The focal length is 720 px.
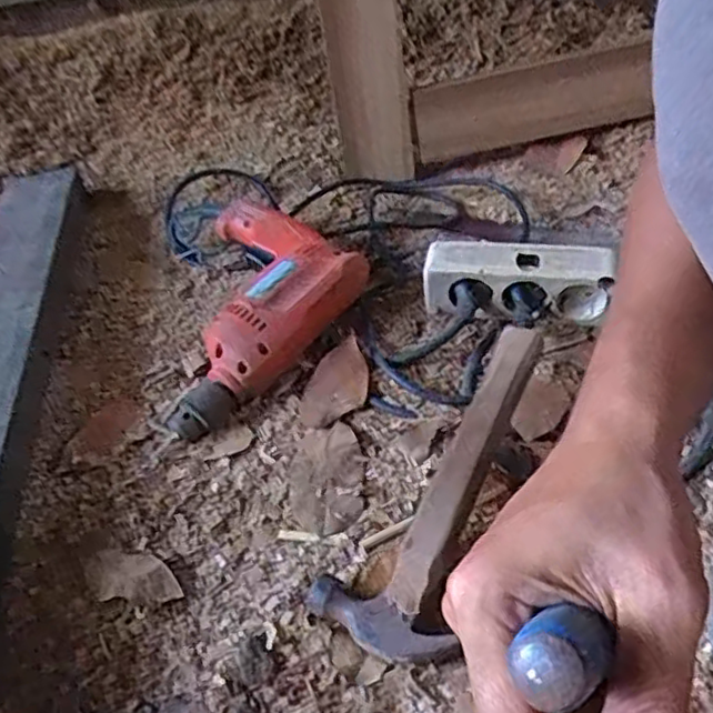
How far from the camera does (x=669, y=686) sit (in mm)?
211

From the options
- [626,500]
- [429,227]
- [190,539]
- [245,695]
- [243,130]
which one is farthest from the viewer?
[243,130]

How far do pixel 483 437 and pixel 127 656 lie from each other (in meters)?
0.263

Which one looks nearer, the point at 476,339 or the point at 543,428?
the point at 543,428

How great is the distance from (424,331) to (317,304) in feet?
0.313

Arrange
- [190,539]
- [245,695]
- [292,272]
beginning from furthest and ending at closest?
[292,272] > [190,539] > [245,695]

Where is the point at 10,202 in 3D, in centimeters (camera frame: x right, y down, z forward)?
(-36.9, -16.4, 76.8)

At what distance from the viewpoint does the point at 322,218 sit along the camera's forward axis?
0.736 m

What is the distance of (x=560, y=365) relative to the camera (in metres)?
0.582

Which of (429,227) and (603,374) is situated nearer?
(603,374)

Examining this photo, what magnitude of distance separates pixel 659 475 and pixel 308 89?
2.343ft

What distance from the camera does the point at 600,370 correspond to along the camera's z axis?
0.297m

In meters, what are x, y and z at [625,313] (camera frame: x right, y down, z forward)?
(0.120, -0.019, 0.321)

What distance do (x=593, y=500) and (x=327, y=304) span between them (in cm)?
37.7

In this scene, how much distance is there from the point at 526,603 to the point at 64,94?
2.748ft

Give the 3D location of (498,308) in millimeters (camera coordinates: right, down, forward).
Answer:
(118, -40, 602)

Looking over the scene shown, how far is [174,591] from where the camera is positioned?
1.510 ft

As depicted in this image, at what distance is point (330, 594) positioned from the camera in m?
0.436

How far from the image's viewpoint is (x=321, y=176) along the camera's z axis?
0.796 meters

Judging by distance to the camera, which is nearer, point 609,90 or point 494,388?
point 494,388

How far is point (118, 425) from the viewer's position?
56.6 centimetres

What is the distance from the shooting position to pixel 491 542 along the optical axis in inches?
9.58

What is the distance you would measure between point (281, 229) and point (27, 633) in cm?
37.5
